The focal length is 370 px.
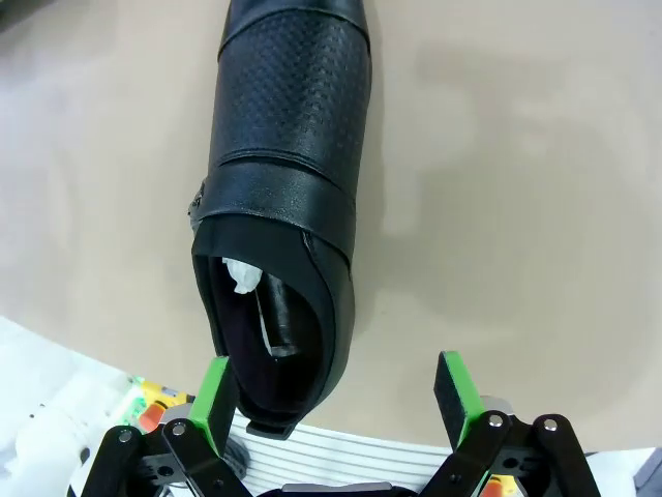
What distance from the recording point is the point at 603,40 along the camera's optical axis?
145 mm

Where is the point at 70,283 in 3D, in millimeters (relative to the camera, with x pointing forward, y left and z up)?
(326, 271, -28)

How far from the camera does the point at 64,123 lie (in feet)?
0.826

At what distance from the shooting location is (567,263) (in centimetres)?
20.2

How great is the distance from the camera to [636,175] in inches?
6.65

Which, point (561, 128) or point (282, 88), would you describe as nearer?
point (282, 88)

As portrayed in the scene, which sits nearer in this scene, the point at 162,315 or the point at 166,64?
the point at 166,64

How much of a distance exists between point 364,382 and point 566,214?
0.611 ft

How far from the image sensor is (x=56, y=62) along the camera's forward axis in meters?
0.230

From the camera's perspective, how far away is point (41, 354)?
48.2cm

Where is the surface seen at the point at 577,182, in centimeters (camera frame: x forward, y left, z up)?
(18.3, -14.3, 4.3)

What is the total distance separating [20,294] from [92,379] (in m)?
0.210

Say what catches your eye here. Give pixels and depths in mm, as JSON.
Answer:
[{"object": "shoe", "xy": [289, 187], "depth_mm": 144}]

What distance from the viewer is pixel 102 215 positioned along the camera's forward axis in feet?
0.911

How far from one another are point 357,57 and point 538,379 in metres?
0.246

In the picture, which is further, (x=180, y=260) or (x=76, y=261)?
(x=76, y=261)

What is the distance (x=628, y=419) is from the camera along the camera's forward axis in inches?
9.21

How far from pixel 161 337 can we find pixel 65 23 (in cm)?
29.6
